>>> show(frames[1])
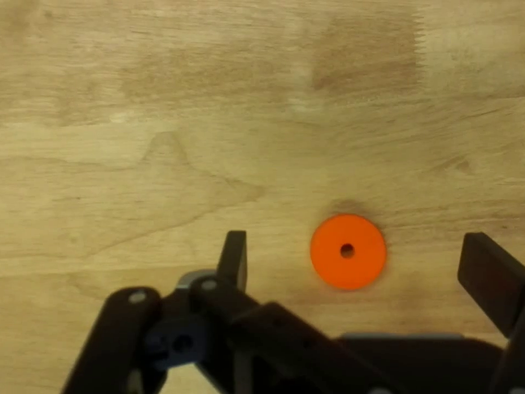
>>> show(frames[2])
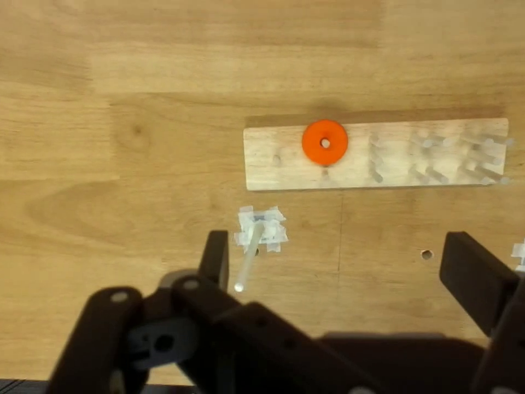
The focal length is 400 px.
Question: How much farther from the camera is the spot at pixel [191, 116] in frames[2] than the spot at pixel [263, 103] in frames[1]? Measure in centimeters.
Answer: 14.0 cm

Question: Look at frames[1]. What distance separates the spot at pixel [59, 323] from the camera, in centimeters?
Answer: 21.7 cm

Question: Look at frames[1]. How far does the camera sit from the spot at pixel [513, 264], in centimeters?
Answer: 12.6 cm

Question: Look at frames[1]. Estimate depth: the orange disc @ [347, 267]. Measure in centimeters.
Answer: 19.9 cm

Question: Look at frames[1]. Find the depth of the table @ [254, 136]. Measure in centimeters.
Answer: 21.4 cm

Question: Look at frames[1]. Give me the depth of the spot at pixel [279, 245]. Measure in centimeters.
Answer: 20.9 cm

